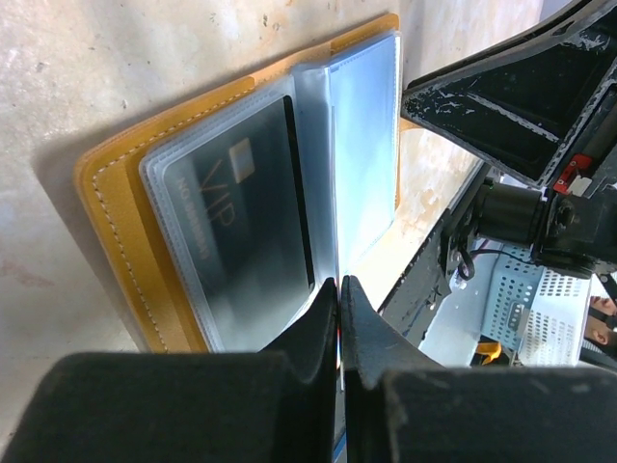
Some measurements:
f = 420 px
measured distance the spot at pixel <457, 298> to the spot at pixel <531, 112> (m):
0.360
the spot at pixel <484, 212> depth value (m):
0.417
distant one of the spot at pixel <426, 277>, the spot at pixel <531, 112>:
spot at pixel <426, 277>
which nearer the spot at pixel <457, 298> vs the spot at pixel <63, 254>:
spot at pixel <63, 254>
the spot at pixel <139, 227> depth value (m):
0.103
estimated 3D distance, the spot at pixel <484, 212> to the spot at pixel <426, 277> (m):
0.108
the spot at pixel <229, 301> distance to camera (m):
0.132
